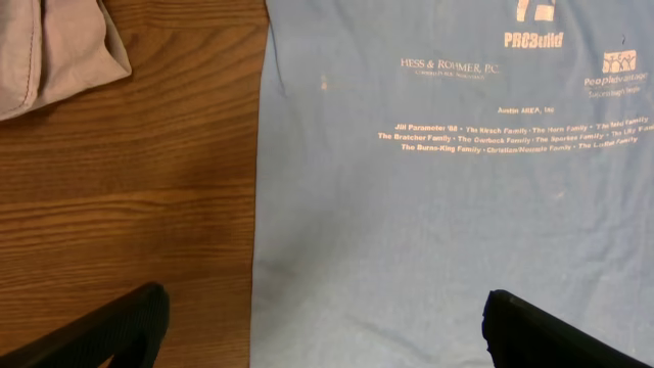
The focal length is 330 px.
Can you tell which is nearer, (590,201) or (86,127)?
(86,127)

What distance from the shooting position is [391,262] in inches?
11.69

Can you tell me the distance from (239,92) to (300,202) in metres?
0.103

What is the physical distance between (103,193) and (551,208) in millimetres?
392

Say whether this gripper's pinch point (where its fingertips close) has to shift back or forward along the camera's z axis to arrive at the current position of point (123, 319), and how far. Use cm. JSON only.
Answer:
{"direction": "back", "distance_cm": 2.0}

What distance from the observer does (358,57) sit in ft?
0.900

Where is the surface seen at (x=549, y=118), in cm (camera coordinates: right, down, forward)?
(20.0, -6.1, 29.9)

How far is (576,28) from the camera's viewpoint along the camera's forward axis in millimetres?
293

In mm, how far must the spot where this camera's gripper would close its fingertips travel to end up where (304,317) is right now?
216

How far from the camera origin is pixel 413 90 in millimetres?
283

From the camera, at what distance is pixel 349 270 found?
0.293 metres

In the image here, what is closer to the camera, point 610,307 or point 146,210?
point 146,210

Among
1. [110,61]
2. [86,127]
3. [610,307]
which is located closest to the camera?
[110,61]

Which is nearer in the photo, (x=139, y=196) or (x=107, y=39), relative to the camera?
(x=107, y=39)

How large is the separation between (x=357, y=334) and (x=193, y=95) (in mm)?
249

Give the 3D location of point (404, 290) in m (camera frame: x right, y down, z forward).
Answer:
(0.068, 0.096, 0.301)

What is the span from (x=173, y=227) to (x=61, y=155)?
100 millimetres

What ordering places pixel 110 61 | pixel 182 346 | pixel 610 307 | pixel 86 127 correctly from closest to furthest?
pixel 110 61 → pixel 86 127 → pixel 182 346 → pixel 610 307

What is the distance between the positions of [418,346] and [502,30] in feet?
0.964

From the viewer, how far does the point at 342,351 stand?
300 millimetres

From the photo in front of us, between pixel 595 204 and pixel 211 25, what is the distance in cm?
38.1

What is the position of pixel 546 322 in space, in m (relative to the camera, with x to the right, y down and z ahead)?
(0.048, 0.030, 0.072)

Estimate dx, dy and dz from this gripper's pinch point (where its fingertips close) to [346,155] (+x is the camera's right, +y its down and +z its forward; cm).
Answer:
(1.6, -5.8, 18.7)

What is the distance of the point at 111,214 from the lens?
0.869 feet

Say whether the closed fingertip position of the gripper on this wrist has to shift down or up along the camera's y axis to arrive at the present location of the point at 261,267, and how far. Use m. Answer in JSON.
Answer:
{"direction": "down", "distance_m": 0.037}

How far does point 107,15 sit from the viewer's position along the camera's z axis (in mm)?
239

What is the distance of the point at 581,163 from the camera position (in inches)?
12.13
